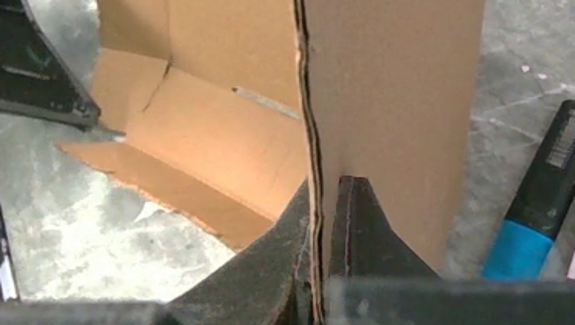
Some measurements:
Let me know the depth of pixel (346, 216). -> 0.11 m from the camera.
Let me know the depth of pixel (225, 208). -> 0.42 m from the camera.
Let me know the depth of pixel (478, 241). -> 0.35 m from the camera.
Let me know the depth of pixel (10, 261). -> 0.50 m from the camera.
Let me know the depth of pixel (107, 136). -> 0.49 m from the camera.
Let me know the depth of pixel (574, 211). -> 0.33 m from the camera.
